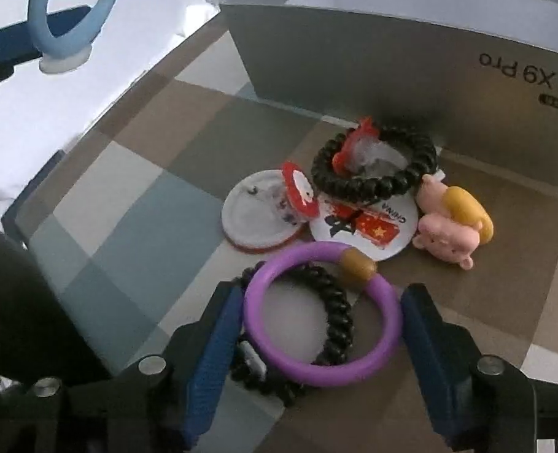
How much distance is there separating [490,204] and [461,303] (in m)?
0.044

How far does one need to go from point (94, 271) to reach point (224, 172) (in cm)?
8.5

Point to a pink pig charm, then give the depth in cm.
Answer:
(454, 224), 11.5 cm

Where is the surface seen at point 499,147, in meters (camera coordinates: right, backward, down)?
(0.089, -0.132, -0.031)

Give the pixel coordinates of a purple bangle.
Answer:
[374, 365]

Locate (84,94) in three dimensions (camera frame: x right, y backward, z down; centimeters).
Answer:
(-54.3, -89.5, -34.5)

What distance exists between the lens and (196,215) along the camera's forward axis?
0.176 m

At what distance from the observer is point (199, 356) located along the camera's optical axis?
86mm

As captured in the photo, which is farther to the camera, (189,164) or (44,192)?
(44,192)

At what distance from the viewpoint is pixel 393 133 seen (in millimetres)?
153

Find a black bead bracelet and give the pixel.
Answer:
(337, 322)

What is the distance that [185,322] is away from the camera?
148 mm

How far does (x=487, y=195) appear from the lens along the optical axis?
13.6 centimetres

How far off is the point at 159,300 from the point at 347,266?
8.3 cm

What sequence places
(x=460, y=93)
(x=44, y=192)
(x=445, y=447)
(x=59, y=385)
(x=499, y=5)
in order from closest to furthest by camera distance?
1. (x=59, y=385)
2. (x=445, y=447)
3. (x=460, y=93)
4. (x=499, y=5)
5. (x=44, y=192)

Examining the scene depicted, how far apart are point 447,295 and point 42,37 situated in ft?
0.527

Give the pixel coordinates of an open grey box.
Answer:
[436,54]

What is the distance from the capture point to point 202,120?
214mm

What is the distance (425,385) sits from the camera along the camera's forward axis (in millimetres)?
84

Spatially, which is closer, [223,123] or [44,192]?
[223,123]

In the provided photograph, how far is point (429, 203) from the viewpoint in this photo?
0.125 meters
